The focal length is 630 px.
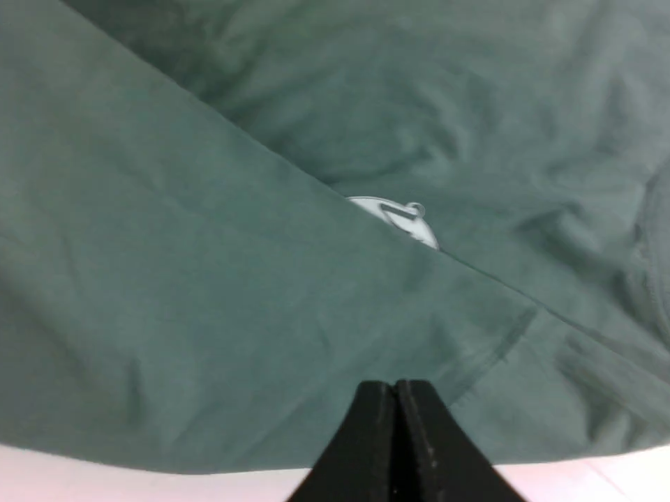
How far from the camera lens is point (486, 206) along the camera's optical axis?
0.33 meters

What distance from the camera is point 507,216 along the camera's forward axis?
33.2 centimetres

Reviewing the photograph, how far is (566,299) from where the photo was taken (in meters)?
0.32

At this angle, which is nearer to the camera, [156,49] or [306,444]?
[306,444]

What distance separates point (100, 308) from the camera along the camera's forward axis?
1.058 ft

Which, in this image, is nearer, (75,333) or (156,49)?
(75,333)

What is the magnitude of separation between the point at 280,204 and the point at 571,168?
0.519 ft

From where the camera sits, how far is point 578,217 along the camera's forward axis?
1.081 ft

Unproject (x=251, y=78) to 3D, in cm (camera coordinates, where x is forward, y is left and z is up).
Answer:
(35.9, 4.6, 9.6)

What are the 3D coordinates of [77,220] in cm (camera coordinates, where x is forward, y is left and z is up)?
(33.4, 13.1, 1.5)

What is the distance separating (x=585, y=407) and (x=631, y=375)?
1.08 inches

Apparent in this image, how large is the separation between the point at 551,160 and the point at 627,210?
4.7 cm

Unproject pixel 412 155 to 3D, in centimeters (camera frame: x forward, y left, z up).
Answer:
(34.2, -4.2, 5.2)

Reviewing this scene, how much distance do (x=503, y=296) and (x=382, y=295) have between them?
6.3 centimetres

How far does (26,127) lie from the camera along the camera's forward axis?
344 millimetres

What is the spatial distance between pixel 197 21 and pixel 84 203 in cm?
12.2

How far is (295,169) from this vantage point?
1.125ft

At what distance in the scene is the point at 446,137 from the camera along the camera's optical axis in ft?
1.13

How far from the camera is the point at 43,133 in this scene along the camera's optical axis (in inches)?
13.56
